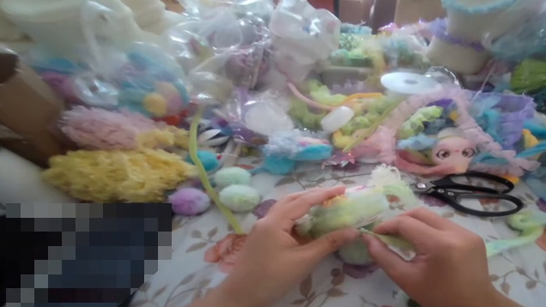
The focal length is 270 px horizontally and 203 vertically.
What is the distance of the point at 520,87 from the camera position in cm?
38.7

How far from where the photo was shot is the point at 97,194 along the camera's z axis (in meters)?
0.329

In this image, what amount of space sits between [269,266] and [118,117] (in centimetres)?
27.1

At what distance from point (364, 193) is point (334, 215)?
0.038m

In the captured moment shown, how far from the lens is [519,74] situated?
39.1cm

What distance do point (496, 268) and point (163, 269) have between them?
0.318 metres

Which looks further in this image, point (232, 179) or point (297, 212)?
point (232, 179)

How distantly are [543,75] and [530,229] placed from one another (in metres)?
0.337

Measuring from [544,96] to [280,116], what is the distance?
0.423 metres

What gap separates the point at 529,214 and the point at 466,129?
0.164 metres

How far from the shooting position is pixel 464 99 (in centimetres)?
34.3

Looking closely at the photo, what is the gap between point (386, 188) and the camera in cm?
24.8

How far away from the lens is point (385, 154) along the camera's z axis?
1.094ft

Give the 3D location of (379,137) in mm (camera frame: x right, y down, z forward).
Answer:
(135, -32, 347)

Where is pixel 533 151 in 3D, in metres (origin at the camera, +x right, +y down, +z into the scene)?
(0.314, -0.016, 0.267)

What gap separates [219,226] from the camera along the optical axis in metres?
0.306

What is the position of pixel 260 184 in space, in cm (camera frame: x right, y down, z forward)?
(-1.5, 5.2, 36.3)

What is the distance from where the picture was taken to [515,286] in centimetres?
16.8

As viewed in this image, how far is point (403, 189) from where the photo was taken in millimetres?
257
